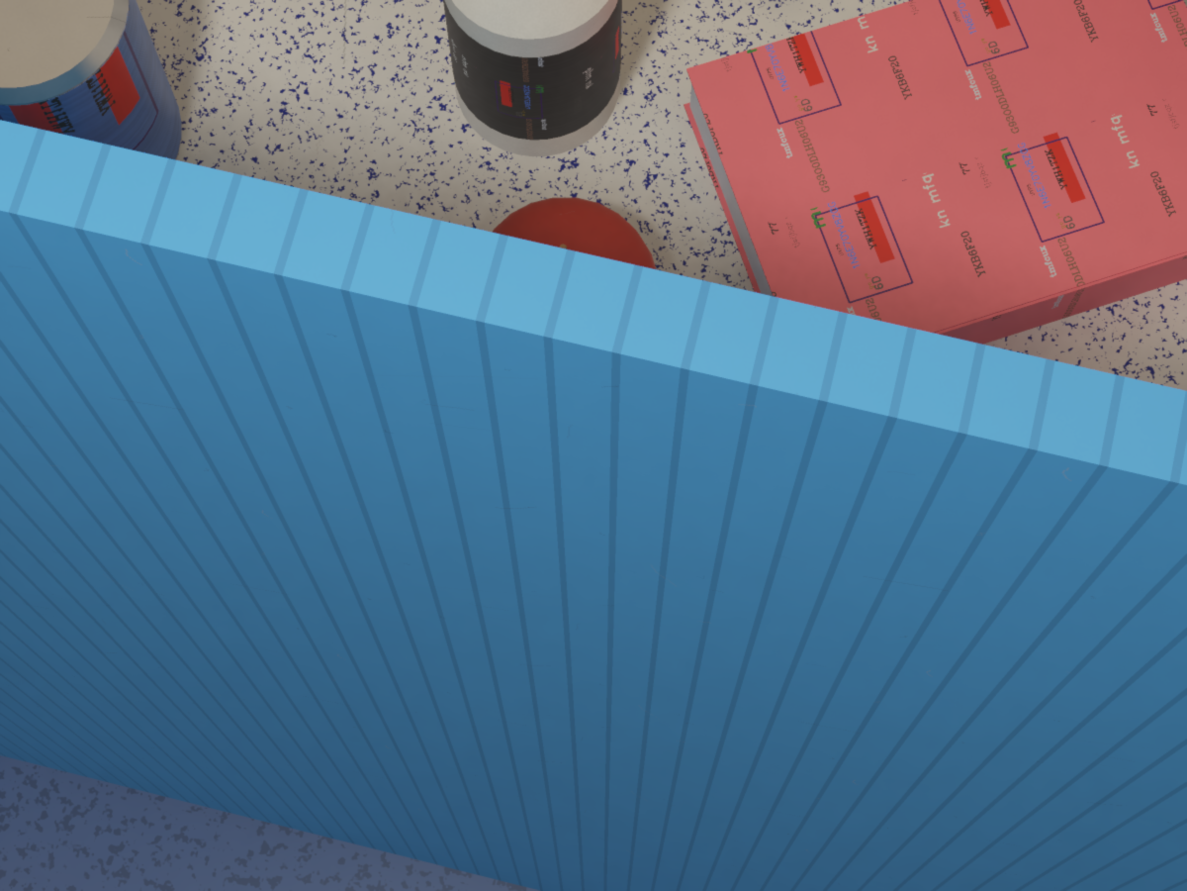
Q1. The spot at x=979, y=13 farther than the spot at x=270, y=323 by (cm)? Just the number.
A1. 34.1

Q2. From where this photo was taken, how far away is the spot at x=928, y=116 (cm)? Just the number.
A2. 83.2

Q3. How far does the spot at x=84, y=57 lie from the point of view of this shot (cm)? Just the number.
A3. 75.2

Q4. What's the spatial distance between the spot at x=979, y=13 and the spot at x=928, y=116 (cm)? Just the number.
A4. 4.7

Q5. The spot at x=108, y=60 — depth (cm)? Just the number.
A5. 75.8

